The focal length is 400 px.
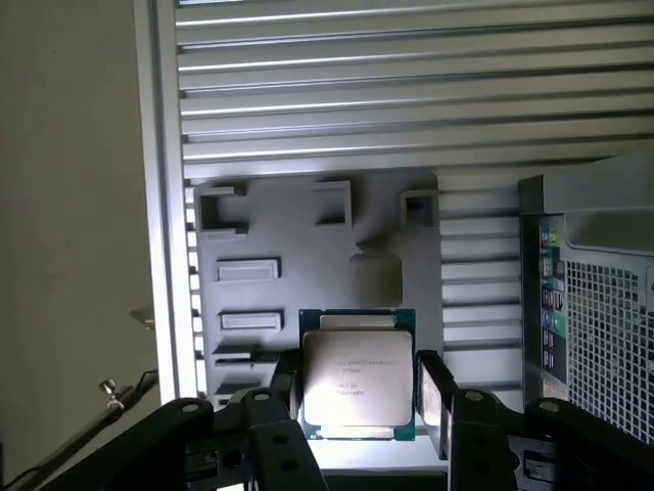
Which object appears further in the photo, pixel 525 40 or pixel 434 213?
pixel 525 40

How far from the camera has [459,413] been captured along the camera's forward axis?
0.310 ft

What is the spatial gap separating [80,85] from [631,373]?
145.7 cm

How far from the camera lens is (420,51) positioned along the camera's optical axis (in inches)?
13.80

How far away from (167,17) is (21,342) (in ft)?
4.27

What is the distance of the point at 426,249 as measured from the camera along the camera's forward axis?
35.4cm

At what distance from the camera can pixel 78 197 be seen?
1218mm

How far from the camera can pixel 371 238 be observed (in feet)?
1.16

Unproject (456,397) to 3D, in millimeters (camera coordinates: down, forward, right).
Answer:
(38, 103, 33)

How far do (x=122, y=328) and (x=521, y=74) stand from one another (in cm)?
124.7

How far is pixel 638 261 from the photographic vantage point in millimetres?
221

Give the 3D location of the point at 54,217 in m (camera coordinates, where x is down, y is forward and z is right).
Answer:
(-0.100, 1.225, -0.836)

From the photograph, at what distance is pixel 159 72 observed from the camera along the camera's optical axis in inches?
14.35

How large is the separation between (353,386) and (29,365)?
1.49 meters

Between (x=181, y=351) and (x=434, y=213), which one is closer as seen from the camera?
(x=434, y=213)

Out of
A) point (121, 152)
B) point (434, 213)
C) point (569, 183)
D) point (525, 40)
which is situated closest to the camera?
point (569, 183)

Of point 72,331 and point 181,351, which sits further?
point 72,331

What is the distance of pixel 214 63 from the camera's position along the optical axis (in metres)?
0.36

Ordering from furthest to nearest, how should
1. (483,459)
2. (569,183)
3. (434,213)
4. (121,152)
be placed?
(121,152), (434,213), (569,183), (483,459)

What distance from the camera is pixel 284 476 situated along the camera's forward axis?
72 millimetres

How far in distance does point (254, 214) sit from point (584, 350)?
27.6 cm

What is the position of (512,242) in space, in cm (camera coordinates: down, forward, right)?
(-0.6, 35.6, 16.5)

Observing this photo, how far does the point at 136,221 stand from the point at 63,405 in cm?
62.6
